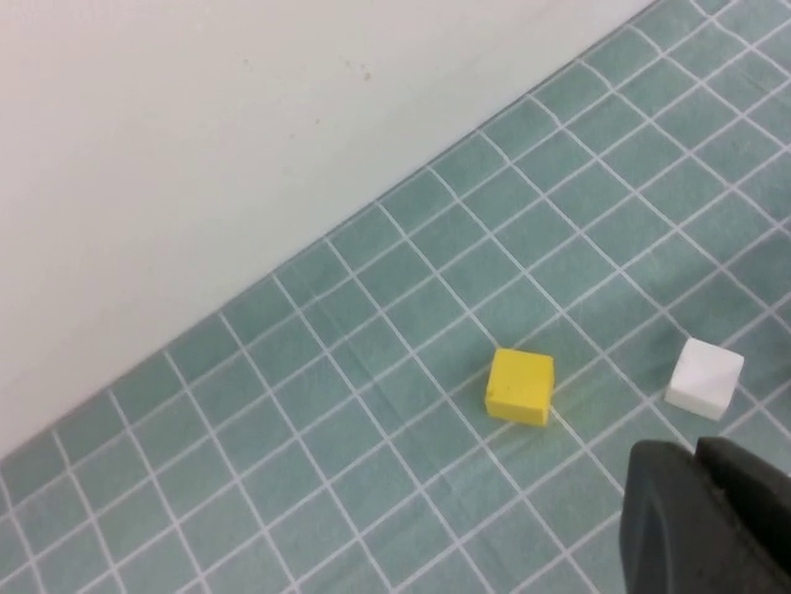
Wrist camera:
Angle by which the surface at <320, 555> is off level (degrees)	0 degrees
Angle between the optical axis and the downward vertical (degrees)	31 degrees
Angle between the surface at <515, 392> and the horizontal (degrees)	1 degree
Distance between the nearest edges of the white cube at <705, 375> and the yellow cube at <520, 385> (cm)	6.5 cm
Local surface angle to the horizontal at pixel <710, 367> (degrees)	1 degree
